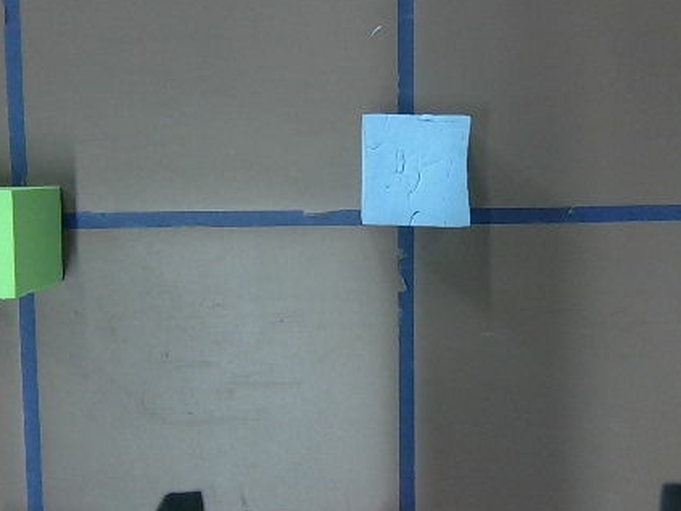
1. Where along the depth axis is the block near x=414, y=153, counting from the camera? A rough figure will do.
About 40cm
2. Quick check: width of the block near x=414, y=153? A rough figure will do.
About 5cm
